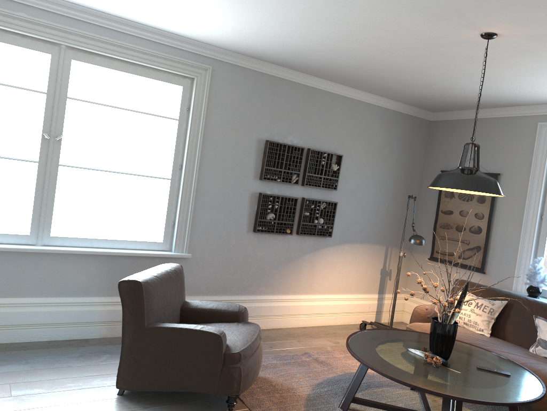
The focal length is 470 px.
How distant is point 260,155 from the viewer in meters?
4.88

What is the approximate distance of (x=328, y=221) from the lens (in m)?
5.37

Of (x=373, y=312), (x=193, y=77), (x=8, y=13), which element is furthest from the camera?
(x=373, y=312)

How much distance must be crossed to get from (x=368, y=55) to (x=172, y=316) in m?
2.67

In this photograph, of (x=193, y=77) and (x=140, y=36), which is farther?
(x=193, y=77)

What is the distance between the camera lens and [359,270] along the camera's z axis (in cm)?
578

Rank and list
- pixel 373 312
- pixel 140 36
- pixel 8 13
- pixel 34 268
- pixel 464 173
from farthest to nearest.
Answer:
pixel 373 312, pixel 140 36, pixel 34 268, pixel 8 13, pixel 464 173

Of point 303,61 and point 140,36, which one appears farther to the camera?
point 303,61

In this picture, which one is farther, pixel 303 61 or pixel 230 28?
pixel 303 61

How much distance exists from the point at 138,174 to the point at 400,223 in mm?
3411

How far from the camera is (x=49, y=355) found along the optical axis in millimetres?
3647

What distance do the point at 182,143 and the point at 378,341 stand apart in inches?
97.5

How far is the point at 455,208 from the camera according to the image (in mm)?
5706

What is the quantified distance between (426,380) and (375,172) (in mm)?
3249

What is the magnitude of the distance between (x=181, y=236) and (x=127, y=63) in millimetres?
1632

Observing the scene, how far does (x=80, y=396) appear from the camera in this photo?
308 centimetres

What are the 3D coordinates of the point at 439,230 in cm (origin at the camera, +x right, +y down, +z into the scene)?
(205, 35, 586)

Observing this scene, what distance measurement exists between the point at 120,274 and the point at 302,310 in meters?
2.08

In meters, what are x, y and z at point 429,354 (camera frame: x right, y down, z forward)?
(1.08, 1.05, 3.28)

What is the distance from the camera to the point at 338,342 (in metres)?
4.97

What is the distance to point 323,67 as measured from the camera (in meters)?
4.64

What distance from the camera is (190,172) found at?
14.7 ft

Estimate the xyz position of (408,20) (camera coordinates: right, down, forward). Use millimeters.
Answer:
(900, -1212, 3162)
